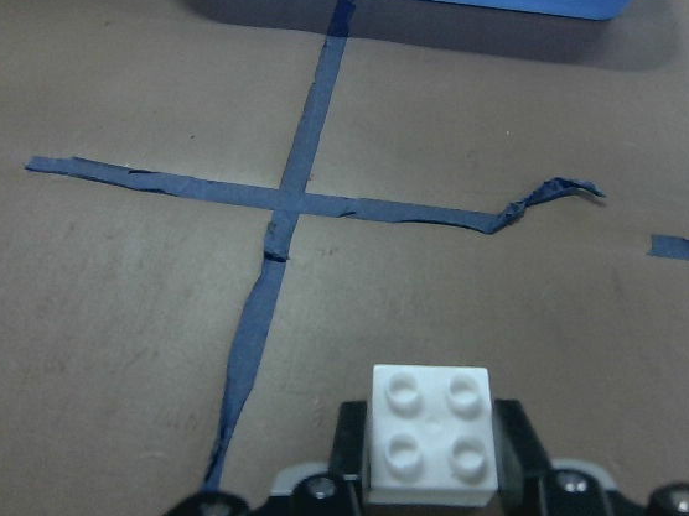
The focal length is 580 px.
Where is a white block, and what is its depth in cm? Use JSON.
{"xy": [430, 418], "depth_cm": 14.8}
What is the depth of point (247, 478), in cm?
16.0
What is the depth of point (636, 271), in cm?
20.7
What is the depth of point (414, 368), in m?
0.16
